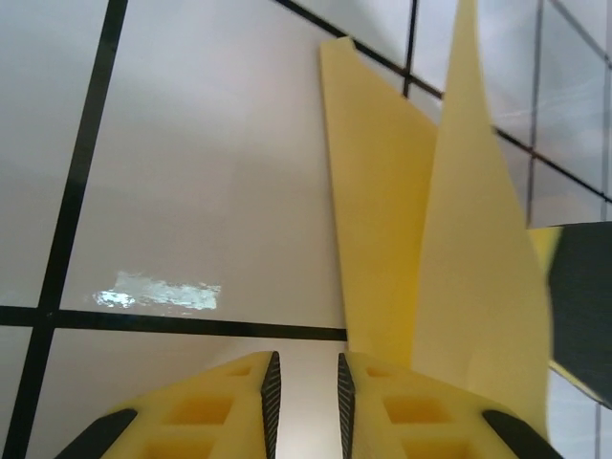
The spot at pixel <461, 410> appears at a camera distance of 6.5cm.
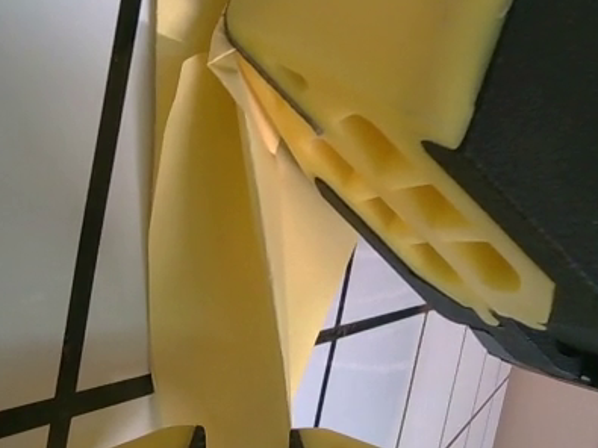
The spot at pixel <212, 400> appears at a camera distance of 10.4cm.
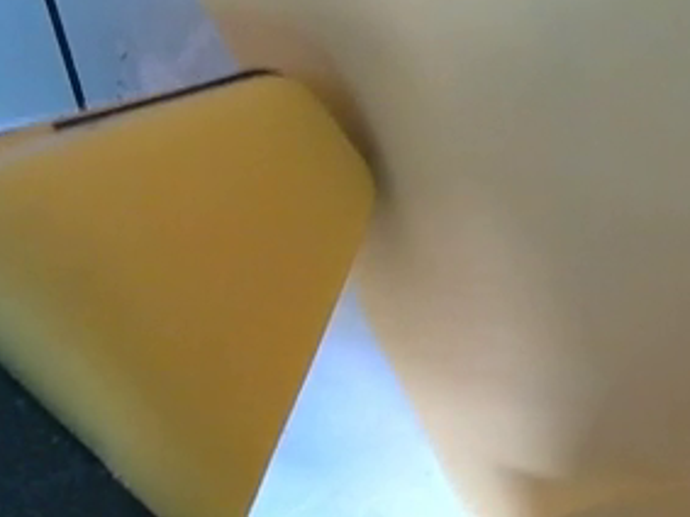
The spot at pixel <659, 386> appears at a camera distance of 7.5cm.
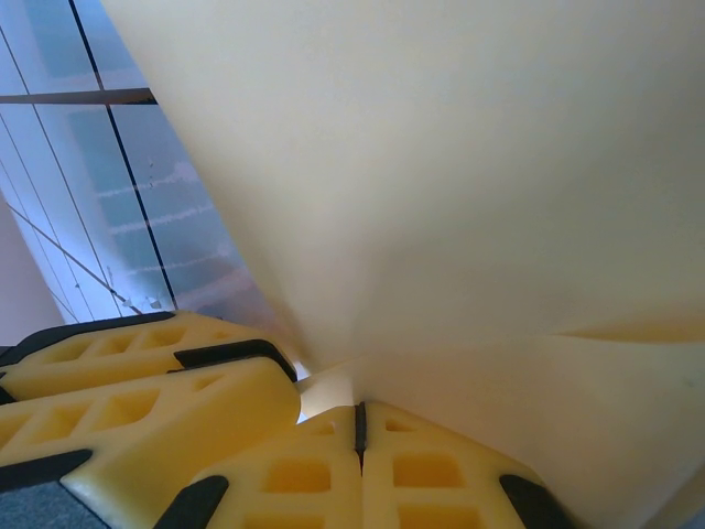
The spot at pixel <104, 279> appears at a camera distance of 24.6cm.
